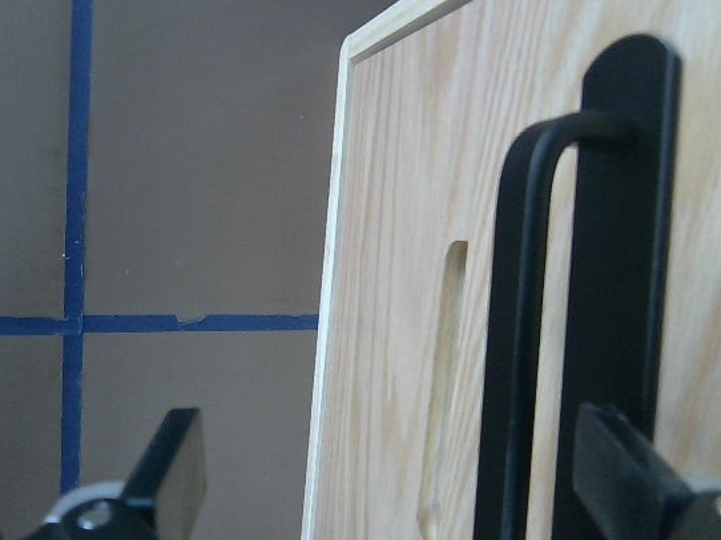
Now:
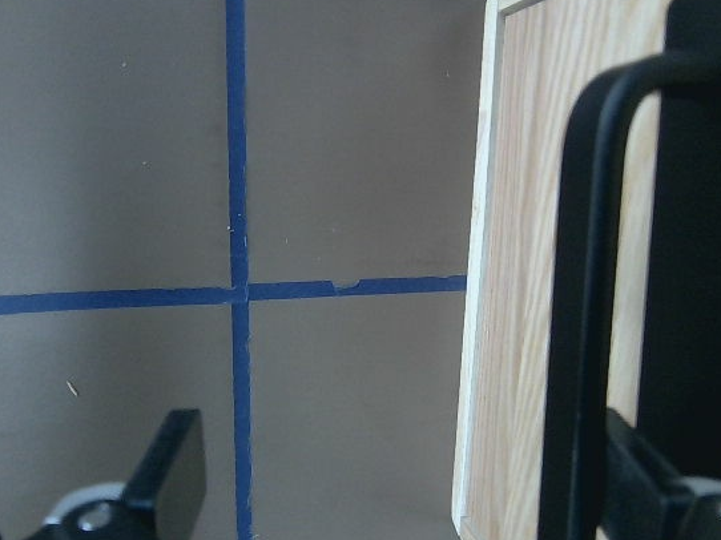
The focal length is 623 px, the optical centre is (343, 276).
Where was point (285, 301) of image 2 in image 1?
[124, 334]
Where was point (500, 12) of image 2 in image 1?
[351, 60]
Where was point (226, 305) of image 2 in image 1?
[58, 336]
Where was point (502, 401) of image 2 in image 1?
[342, 442]
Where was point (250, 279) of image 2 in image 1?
[86, 310]
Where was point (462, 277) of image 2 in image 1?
[313, 316]
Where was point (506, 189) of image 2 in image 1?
[350, 229]
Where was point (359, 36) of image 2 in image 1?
[211, 72]
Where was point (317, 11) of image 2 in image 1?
[168, 44]
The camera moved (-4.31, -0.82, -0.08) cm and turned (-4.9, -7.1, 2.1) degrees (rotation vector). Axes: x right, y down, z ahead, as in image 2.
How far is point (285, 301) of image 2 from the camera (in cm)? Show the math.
Same point in image 1: (124, 334)
Lens distortion: small
Without the rotation = (124, 334) rotated by (4.9, 7.1, -2.1) degrees = (210, 286)
Shift in x = 210 - 285 = -75 px
Pixels from centre = 210 - 343 = -133 px
Depth = (focal length × move right - pixels from centre × move ahead) / shift = (623 × (-4.31) - (-133) × (-0.08)) / (-75) = (-2685.13 - 10.64) / (-75) = -2695.77 / (-75) = 35.9 cm
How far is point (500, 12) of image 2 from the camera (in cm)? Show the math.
Same point in image 1: (351, 60)
Lens distortion: small
Without the rotation = (351, 60) rotated by (4.9, 7.1, -2.1) degrees = (421, -6)
Shift in x = 421 - 500 = -79 px
Pixels from centre = 421 - 343 = 78 px
Depth = (focal length × move right - pixels from centre × move ahead) / shift = (623 × (-4.31) - 78 × (-0.08)) / (-79) = (-2685.13 - (-6.24)) / (-79) = -2678.89 / (-79) = 33.9 cm
